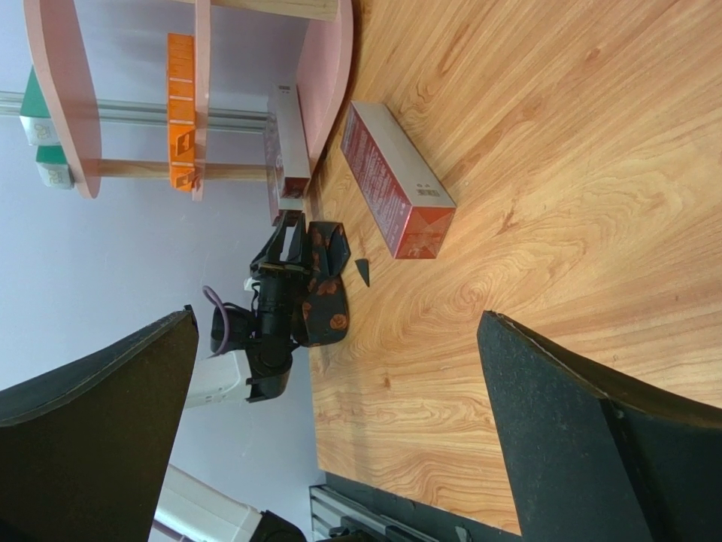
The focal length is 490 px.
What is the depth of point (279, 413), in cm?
88.3
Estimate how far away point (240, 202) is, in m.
0.968
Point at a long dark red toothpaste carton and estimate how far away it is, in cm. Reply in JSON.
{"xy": [411, 204], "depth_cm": 38.0}
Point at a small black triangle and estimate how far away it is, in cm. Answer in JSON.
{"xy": [361, 262], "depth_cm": 60.1}
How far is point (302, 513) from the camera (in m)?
0.856
